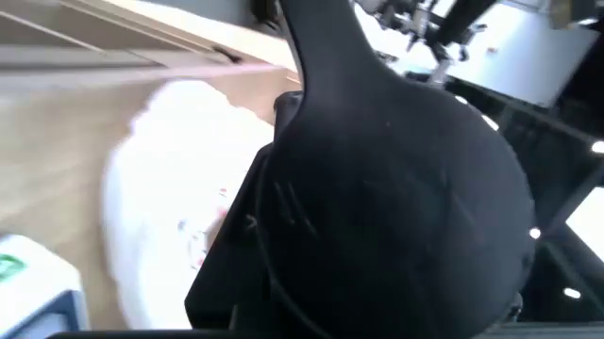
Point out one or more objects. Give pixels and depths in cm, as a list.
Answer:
- packet (175,198): 24.5 cm

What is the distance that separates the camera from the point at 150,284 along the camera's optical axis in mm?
282

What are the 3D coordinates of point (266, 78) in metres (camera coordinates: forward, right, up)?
(0.588, -0.065, 0.171)

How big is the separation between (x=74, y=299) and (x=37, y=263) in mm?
40

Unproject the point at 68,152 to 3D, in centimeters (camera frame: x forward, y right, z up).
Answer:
(23.1, -17.5, 1.2)

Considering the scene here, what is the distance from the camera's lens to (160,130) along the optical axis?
256 mm

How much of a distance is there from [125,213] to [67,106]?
94 millimetres

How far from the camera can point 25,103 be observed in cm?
18.7

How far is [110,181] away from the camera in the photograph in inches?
10.57

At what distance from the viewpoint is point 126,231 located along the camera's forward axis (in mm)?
261

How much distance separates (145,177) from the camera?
25.0cm

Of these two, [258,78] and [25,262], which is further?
[258,78]

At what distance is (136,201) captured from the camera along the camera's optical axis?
254mm

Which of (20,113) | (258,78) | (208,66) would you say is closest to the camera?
(20,113)

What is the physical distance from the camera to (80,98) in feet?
0.725

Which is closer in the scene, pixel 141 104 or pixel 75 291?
pixel 75 291

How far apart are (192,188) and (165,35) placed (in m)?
0.641

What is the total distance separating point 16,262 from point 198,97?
0.608ft
